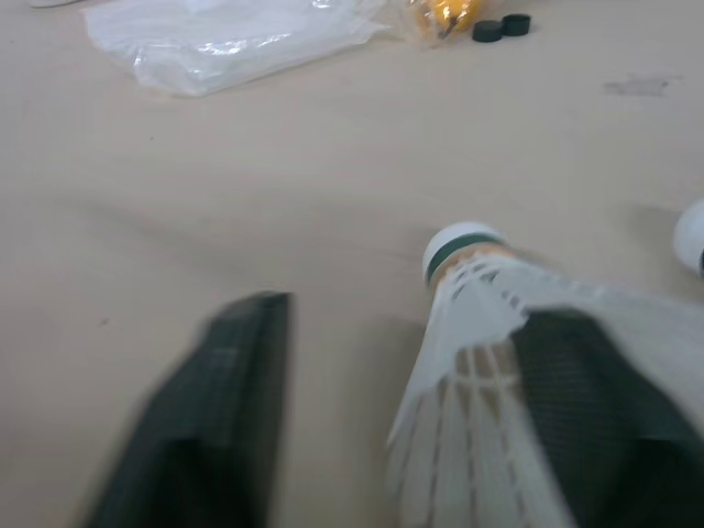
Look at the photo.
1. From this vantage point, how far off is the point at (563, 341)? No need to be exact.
About 8 cm.
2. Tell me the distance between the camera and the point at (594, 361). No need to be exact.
About 7 cm.
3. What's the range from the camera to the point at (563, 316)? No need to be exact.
About 8 cm.
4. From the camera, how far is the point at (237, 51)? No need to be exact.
About 27 cm.
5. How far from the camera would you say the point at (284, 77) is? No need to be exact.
About 27 cm.
